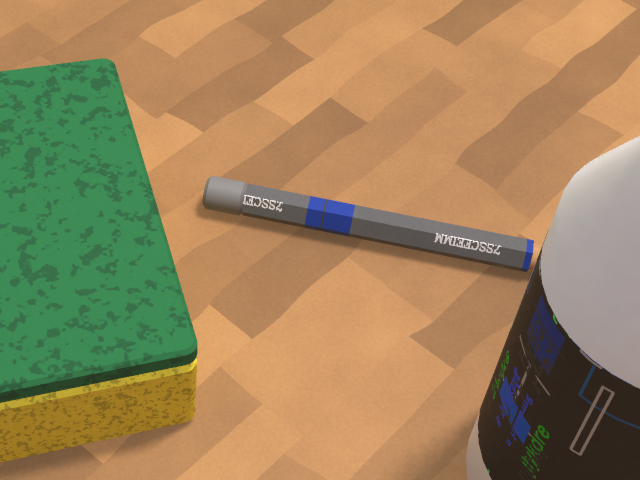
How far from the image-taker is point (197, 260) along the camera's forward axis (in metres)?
0.319

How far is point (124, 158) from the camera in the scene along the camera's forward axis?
297 mm

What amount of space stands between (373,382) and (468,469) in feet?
0.112

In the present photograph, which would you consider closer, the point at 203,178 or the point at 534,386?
the point at 534,386

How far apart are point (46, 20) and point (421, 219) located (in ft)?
0.480

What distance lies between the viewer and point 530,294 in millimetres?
234

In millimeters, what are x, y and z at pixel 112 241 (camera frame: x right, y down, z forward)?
(-51, 0, 279)

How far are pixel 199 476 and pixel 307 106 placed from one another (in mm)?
135

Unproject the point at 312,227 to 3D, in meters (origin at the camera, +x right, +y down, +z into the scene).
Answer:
(-0.002, -0.004, 0.327)

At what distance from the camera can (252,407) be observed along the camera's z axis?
0.290m

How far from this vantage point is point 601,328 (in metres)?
0.209

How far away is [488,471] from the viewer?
267 mm

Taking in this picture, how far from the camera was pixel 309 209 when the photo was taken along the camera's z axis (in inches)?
12.74

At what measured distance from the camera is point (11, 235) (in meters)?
0.277

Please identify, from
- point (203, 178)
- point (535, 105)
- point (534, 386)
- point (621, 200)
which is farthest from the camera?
point (535, 105)

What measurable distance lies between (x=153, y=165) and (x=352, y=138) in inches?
2.45

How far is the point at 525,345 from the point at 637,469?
0.033 metres

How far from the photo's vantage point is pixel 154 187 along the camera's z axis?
33.5 centimetres

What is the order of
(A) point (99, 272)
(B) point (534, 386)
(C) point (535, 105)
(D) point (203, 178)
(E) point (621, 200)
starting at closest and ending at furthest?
(E) point (621, 200)
(B) point (534, 386)
(A) point (99, 272)
(D) point (203, 178)
(C) point (535, 105)

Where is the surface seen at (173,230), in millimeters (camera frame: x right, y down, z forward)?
(-42, -3, 325)

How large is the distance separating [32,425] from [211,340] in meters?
0.056

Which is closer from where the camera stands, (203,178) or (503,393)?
(503,393)
